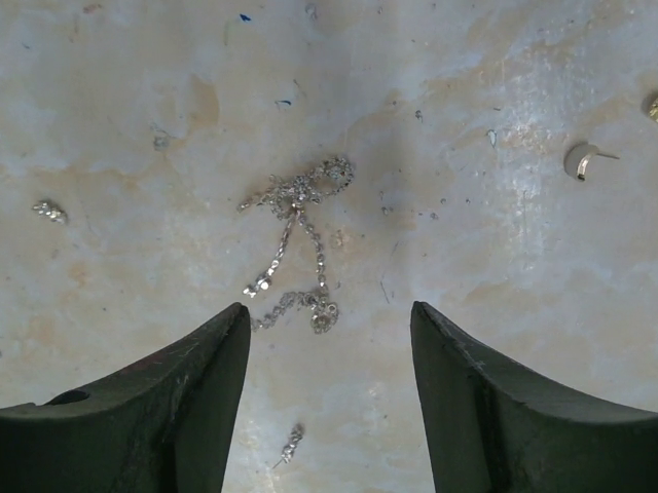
**Question:** camera to the tabletop at pixel [543, 308] distance pls
Use centimetres. Just the number.
**Answer:** 19.9

**Question:** Report the depth value at the mixed jewelry at pixel [297, 192]. Use centimetres. Just the number.
**Answer:** 19.5

**Question:** Does pixel [644, 255] fall at a range of less than 10 centimeters from the camera? Answer yes or no.
**Answer:** no

**Question:** Pixel [342, 310] is less than 10 centimeters from camera, true? Answer yes or no.
**Answer:** no

**Question:** how far away is pixel [345, 285] from the camera in this shot
Use centimetres. Just the number.
**Answer:** 20.9

**Question:** Say the depth of pixel [289, 183]. Use centimetres. Just the number.
**Answer:** 19.4

